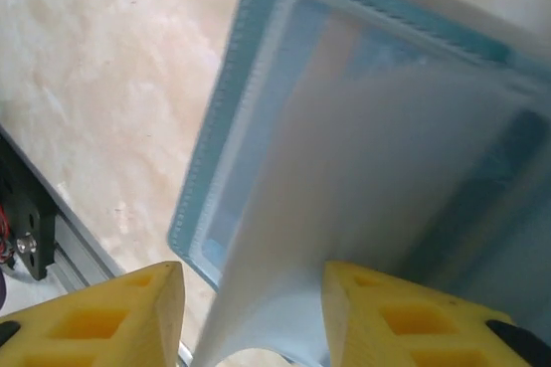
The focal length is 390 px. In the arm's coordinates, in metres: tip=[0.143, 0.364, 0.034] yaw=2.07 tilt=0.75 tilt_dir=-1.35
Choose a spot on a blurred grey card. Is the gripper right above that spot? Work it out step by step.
Blurred grey card: at (360, 218)
Where the gripper would land: (281, 261)
Error right in the picture ~ 0.018 m
Error up in the picture ~ 0.016 m
Picture right, in the arm's axes = (cos(yaw), sin(yaw)) = (cos(2.07), sin(2.07)) = (-0.479, 0.878)
Picture up, in the arm's axes = (-sin(yaw), cos(yaw)) = (-0.878, -0.479)
Move = error right * picture right + error up * picture up = 0.018 * (-0.479, 0.878) + 0.016 * (-0.878, -0.479) = (-0.023, 0.008) m
New position = tip + move = (0.143, 0.364) + (-0.023, 0.008) = (0.120, 0.372) m
Length of the move = sqrt((-0.023)**2 + 0.008**2) = 0.024 m
Lined up (within 0.02 m)? 0.024 >= 0.02, so no
